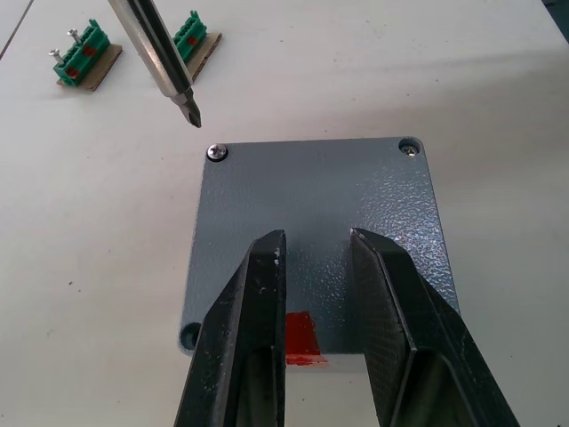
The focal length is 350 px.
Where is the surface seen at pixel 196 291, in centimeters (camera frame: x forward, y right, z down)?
(10.2, -2.5, 2.2)

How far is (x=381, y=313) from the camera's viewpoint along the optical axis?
0.070 metres

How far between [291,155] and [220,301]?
6.6 cm

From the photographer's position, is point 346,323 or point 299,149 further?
point 299,149

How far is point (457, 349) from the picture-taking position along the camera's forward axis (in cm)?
5.9

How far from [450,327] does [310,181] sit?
0.066 meters

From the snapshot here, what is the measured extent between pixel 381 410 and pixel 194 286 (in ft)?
0.194

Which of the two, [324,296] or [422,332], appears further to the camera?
[324,296]

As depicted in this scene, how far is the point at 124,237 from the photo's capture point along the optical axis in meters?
0.185

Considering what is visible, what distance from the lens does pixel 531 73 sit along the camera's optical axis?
21.9 centimetres

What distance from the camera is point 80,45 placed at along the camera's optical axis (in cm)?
23.1

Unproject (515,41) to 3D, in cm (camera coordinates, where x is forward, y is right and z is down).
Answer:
(23.4, 15.6, -11.6)

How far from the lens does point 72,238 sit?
187 millimetres

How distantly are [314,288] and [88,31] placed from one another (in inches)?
9.68

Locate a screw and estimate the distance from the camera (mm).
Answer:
(217,152), 123 mm

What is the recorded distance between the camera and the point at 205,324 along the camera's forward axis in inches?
2.56

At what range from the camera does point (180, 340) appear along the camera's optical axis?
0.312 feet

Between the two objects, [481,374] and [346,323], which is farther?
[346,323]
